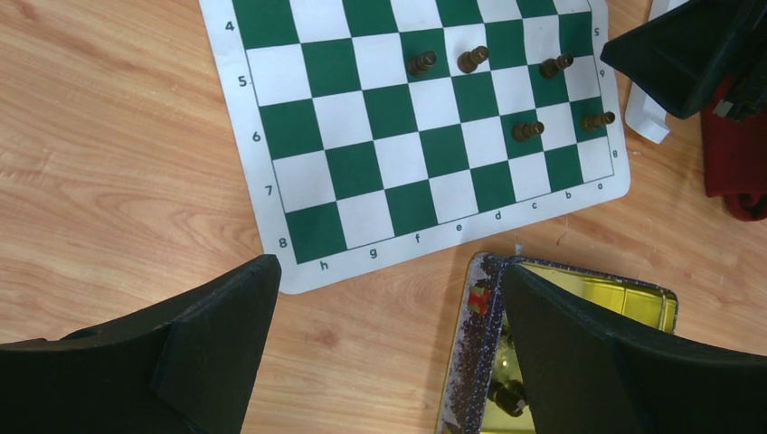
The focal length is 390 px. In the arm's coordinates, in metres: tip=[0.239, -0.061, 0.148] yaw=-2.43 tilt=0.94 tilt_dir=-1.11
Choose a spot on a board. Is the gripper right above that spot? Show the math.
Board: at (392, 175)
Spot straight below the gripper: (328, 250)
Offset right in the image: about 0.047 m
Offset up in the image: about 0.056 m
Image right, in the arm's axes = (cos(yaw), sin(yaw)) = (cos(-2.43), sin(-2.43)) = (-0.757, -0.653)
Image up, in the arm's axes = (-sin(yaw), cos(yaw)) = (0.653, -0.757)
Move = offset right * image right + offset up * image up = 0.047 * (-0.757, -0.653) + 0.056 * (0.653, -0.757) = (0.001, -0.073) m
Goal = tip + move = (0.239, -0.061) + (0.001, -0.073) = (0.240, -0.134) m
Distance to move = sqrt(0.001^2 + (-0.073)^2) = 0.073 m
Lined up (within 0.02 m)? 0.073 >= 0.02, so no
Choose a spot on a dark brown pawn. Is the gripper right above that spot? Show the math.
Dark brown pawn: at (552, 65)
Spot straight below the gripper: (328, 250)
Offset right in the image: about 0.183 m
Offset up in the image: about 0.157 m
Image right, in the arm's axes = (cos(yaw), sin(yaw)) = (cos(-2.43), sin(-2.43)) = (-0.757, -0.653)
Image up, in the arm's axes = (-sin(yaw), cos(yaw)) = (0.653, -0.757)
Move = offset right * image right + offset up * image up = 0.183 * (-0.757, -0.653) + 0.157 * (0.653, -0.757) = (-0.036, -0.238) m
Goal = tip + move = (0.239, -0.061) + (-0.036, -0.238) = (0.203, -0.299) m
Distance to move = sqrt((-0.036)^2 + (-0.238)^2) = 0.241 m
Lined up (within 0.02 m)? 0.241 >= 0.02, so no
